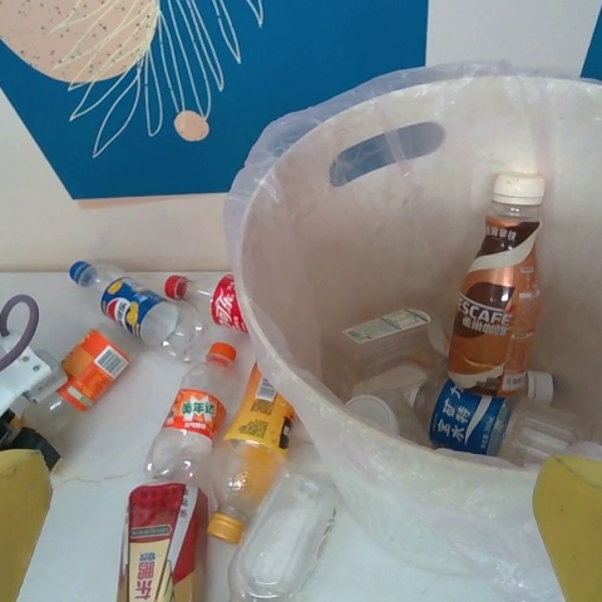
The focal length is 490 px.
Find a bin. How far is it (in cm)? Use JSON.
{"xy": [359, 197], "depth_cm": 36.7}
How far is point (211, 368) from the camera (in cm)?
52.3
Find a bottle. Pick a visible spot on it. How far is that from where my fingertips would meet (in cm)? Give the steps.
Where the fingertips would meet: pixel (290, 477), depth ≈ 9.4 cm
Bottle: pixel (499, 295), depth ≈ 34.9 cm
Ahead = object depth - fingertip depth = 34.9 - 9.4 = 25.5 cm
Right of the fingertips ≈ 15.2 cm
Down from the fingertips ≈ -3.8 cm
Distance = √(ahead² + right² + down²) = √(25.5² + 15.2² + (-3.8)²) = 29.9 cm
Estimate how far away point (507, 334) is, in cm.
35.5
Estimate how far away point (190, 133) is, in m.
0.507
